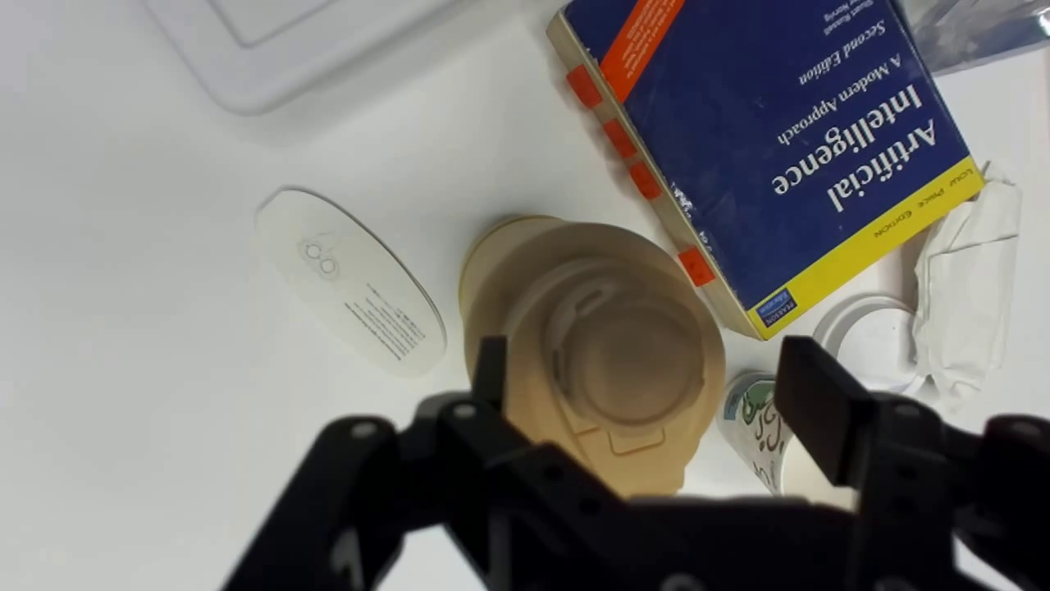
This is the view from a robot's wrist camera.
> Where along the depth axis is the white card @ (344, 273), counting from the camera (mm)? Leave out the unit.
396
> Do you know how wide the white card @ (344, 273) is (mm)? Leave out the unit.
64
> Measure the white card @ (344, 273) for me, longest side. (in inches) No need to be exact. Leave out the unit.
6
